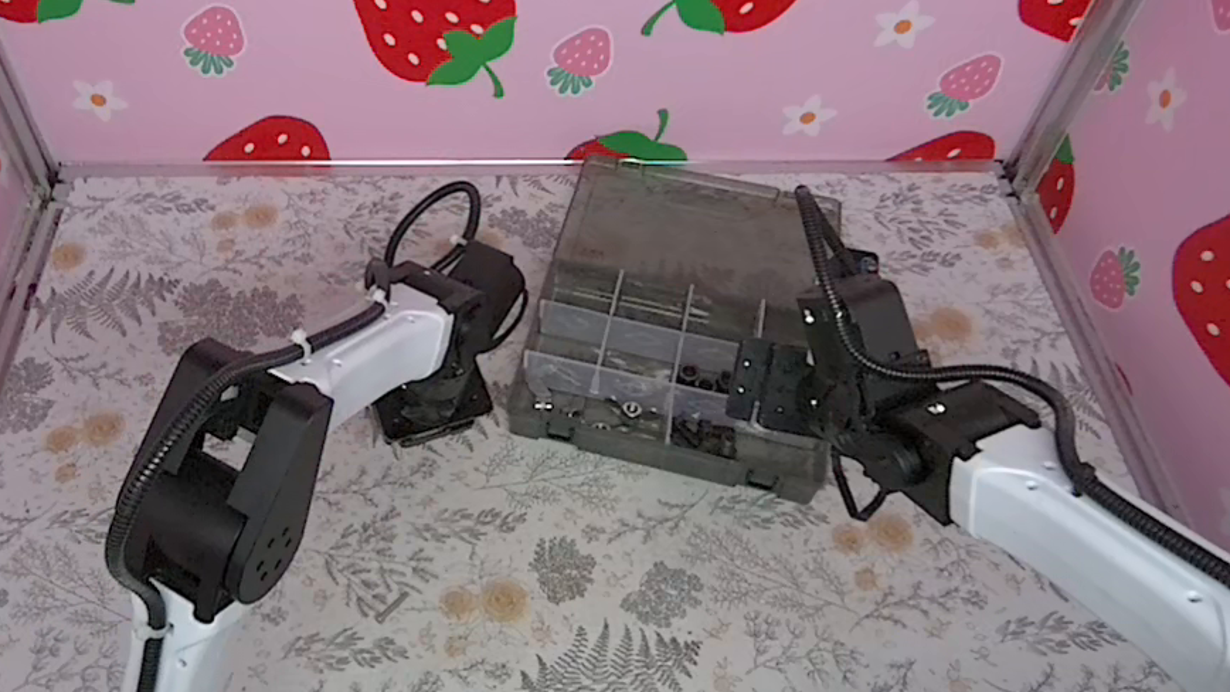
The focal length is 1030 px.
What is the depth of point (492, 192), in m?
1.214
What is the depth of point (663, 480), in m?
0.976
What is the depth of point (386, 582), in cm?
91.6
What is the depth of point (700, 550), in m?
0.935
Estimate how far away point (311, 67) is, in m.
1.168
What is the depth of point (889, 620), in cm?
89.3
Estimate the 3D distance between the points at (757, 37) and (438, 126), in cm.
37.4
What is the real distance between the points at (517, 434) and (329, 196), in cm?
38.5
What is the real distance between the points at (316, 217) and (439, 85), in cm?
20.7
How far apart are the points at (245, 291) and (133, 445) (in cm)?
20.5
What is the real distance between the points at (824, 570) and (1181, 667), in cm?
44.8
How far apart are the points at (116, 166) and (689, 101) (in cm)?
69.4
